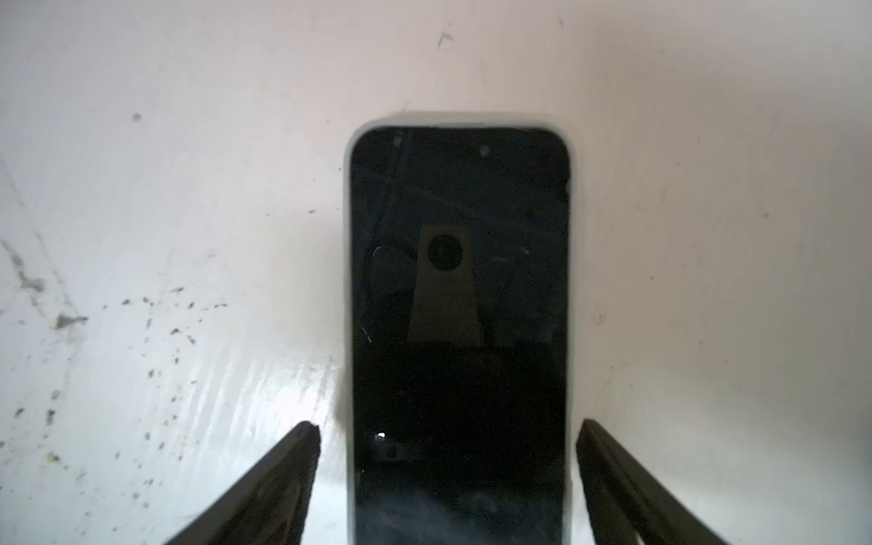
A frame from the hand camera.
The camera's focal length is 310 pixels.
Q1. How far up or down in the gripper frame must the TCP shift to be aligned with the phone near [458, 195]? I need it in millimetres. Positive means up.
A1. +60

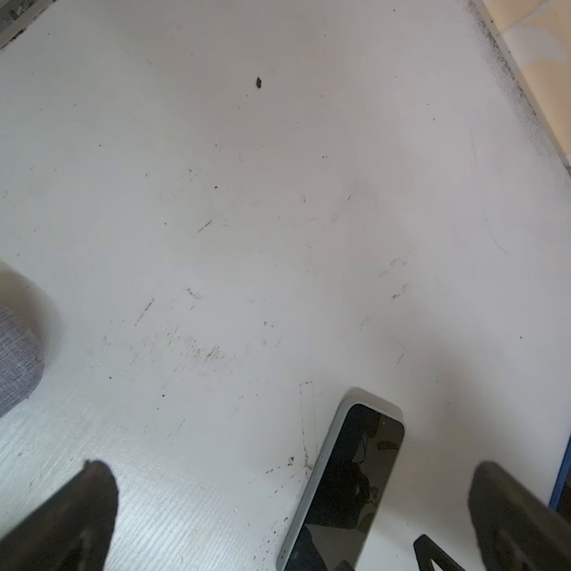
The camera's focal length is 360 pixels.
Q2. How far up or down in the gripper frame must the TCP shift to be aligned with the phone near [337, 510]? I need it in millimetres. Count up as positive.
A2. -224

